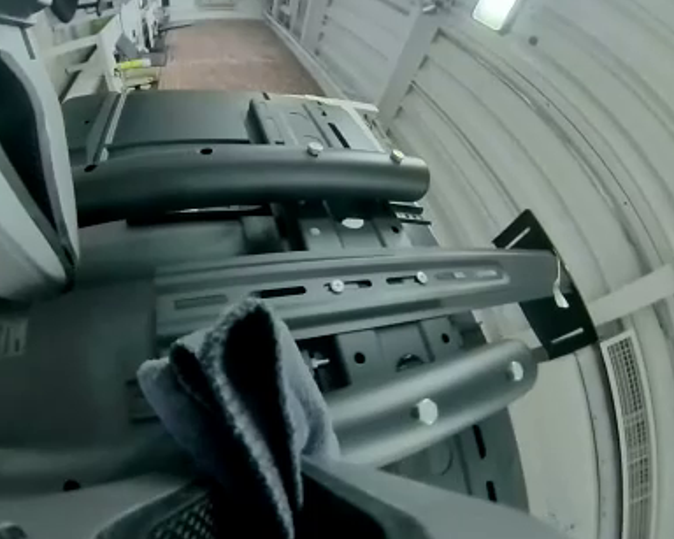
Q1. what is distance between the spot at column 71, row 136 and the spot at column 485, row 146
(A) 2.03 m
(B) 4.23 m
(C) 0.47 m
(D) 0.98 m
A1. (A) 2.03 m

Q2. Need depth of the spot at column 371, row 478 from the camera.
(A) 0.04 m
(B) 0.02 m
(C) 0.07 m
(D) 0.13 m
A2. (C) 0.07 m

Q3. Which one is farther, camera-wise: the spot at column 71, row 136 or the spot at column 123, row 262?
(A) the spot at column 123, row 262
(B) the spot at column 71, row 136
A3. (B) the spot at column 71, row 136

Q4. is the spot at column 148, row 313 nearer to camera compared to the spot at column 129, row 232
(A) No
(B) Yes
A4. (B) Yes

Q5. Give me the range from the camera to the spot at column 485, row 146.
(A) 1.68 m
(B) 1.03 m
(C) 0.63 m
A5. (A) 1.68 m

